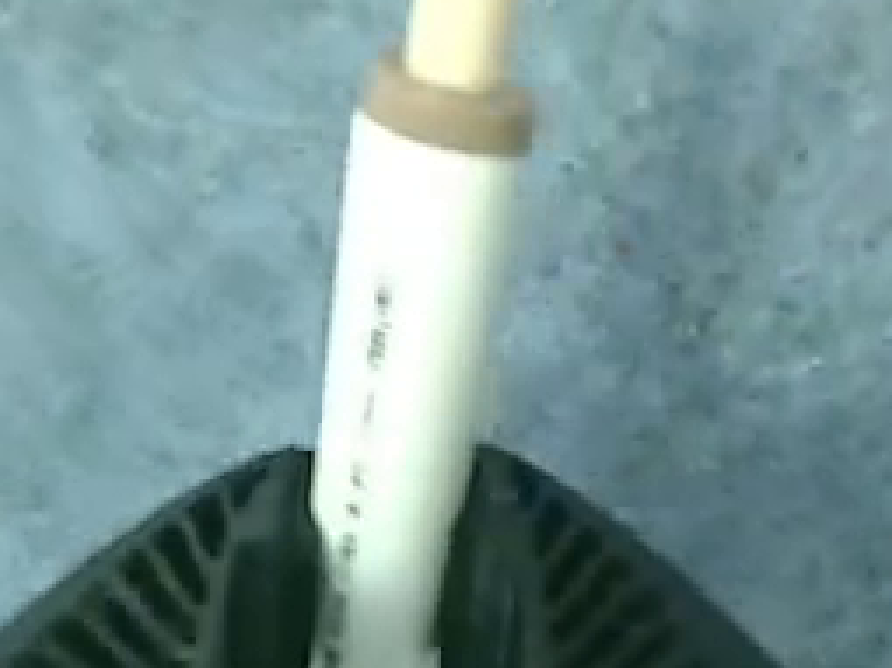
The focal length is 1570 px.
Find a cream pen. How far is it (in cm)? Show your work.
Position in the image: (407, 271)
Opposite edges: (320, 451), (465, 474)
Apparent size = √((465 - 320)² + (474 - 451)²) = 147 px
True size ≈ 1.1 cm
Depth = focal length × true size / apparent size = 1570 × 1.1 / 147 = 11.7 cm
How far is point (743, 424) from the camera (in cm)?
15.7
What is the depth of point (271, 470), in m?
0.12
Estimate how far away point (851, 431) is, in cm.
15.7
